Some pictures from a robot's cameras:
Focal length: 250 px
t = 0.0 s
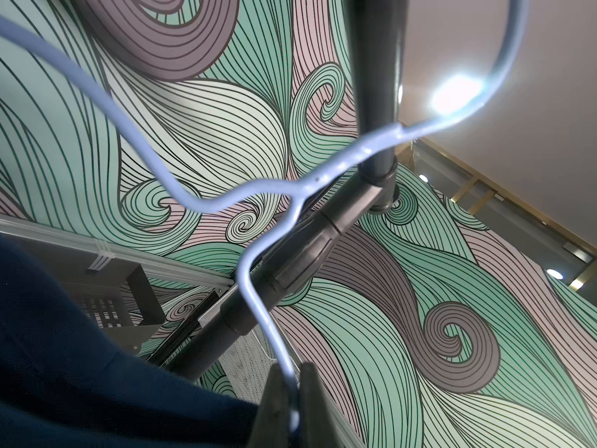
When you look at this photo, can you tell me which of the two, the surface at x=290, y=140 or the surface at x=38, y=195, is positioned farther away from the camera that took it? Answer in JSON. {"answer": "surface at x=290, y=140"}
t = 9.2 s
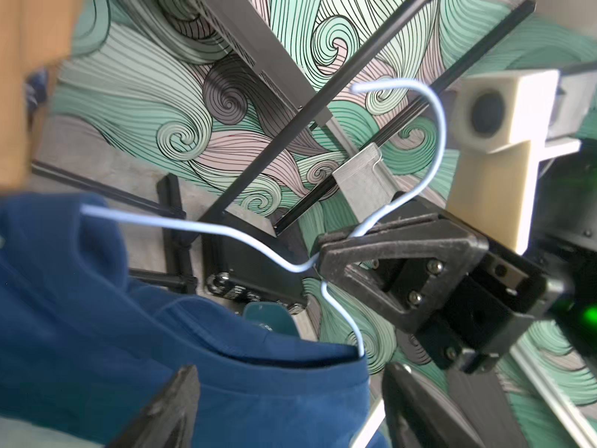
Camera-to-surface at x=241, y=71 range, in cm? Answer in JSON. {"answer_cm": 56.4}
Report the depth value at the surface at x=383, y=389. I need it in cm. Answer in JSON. {"answer_cm": 9.4}
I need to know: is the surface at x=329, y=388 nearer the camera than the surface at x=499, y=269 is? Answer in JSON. {"answer": false}
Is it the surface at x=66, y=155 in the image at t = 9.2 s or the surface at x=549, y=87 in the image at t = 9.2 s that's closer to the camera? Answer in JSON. {"answer": "surface at x=549, y=87 in the image at t = 9.2 s"}
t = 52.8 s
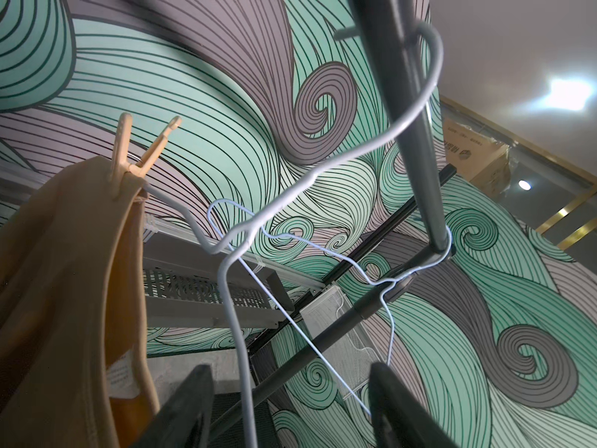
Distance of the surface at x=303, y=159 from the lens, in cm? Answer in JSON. {"answer_cm": 49.7}
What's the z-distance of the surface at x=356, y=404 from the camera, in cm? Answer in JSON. {"answer_cm": 74.8}
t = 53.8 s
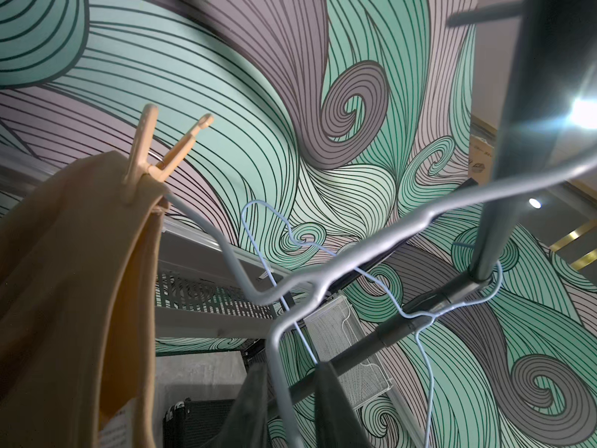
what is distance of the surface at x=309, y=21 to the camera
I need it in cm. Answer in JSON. {"answer_cm": 29.6}
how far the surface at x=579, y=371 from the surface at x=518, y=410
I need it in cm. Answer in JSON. {"answer_cm": 14.9}
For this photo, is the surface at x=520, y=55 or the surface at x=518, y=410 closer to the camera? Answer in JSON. {"answer": "surface at x=520, y=55"}
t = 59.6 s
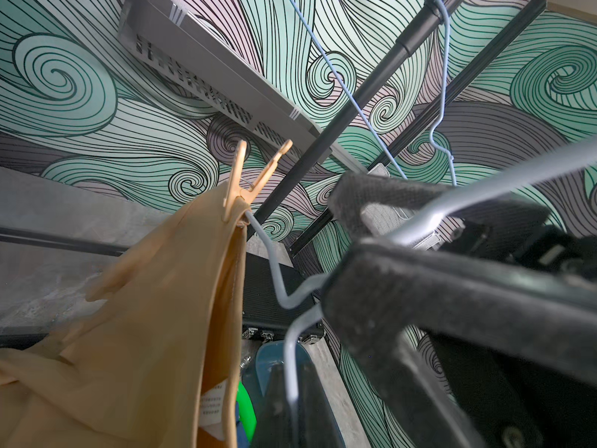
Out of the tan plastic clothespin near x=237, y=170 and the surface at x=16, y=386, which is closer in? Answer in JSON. {"answer": "tan plastic clothespin near x=237, y=170"}
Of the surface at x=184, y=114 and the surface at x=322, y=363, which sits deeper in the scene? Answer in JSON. {"answer": "surface at x=322, y=363"}
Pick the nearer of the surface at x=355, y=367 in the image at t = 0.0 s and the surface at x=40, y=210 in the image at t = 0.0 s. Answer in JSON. {"answer": "surface at x=40, y=210 in the image at t = 0.0 s"}
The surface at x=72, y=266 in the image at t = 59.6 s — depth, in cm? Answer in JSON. {"answer_cm": 41.1}
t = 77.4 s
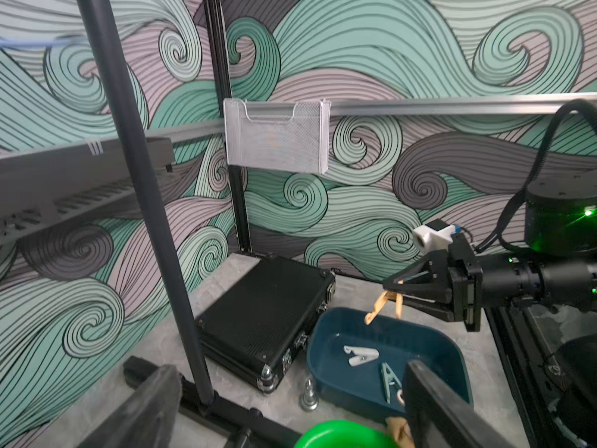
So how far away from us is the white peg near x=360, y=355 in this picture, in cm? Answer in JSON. {"answer_cm": 48.2}
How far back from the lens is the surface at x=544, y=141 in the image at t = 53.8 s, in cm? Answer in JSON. {"answer_cm": 9.0}
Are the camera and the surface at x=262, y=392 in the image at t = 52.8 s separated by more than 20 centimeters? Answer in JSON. {"answer": true}
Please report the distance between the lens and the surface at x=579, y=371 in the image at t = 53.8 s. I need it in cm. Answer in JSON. {"answer_cm": 56.7}
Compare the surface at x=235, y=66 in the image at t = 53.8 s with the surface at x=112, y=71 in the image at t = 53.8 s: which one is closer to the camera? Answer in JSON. {"answer": "surface at x=112, y=71 in the image at t = 53.8 s"}
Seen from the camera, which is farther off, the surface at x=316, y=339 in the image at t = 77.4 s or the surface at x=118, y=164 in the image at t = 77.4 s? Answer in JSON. {"answer": "surface at x=316, y=339 in the image at t = 77.4 s"}
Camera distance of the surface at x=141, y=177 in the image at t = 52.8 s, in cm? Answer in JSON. {"answer_cm": 17.2}
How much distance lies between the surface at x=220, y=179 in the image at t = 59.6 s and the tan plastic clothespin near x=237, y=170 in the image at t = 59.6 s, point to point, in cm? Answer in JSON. {"answer_cm": 51.9}
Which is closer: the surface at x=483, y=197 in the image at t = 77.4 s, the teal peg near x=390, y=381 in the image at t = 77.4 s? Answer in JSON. {"answer": "teal peg near x=390, y=381 in the image at t = 77.4 s"}
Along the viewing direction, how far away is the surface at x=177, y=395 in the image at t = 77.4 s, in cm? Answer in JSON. {"answer_cm": 8.8}
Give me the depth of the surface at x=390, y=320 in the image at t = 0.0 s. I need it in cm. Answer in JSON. {"answer_cm": 59.3}
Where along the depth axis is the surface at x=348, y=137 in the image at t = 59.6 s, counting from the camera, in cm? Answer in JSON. {"answer_cm": 74.1}
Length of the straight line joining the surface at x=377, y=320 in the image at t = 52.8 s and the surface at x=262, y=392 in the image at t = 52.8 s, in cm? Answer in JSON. {"answer_cm": 51.7}
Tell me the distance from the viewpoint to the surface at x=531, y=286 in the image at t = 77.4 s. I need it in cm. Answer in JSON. {"answer_cm": 26.6}
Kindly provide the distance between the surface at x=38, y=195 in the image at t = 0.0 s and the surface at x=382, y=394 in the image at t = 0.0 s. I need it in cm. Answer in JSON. {"answer_cm": 68.3}
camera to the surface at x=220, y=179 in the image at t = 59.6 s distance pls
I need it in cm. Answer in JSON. {"answer_cm": 67.6}
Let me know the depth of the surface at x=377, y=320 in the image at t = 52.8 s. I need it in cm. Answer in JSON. {"answer_cm": 80.5}
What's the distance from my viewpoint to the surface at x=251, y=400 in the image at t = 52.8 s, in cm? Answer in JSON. {"answer_cm": 7.1}
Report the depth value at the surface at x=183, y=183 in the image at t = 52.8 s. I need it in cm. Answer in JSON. {"answer_cm": 40.6}
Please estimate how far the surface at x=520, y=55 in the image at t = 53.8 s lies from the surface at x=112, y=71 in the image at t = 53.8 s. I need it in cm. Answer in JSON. {"answer_cm": 31.9}
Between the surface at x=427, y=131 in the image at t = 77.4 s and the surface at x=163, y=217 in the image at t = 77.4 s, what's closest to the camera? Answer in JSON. {"answer": "surface at x=163, y=217 in the image at t = 77.4 s"}
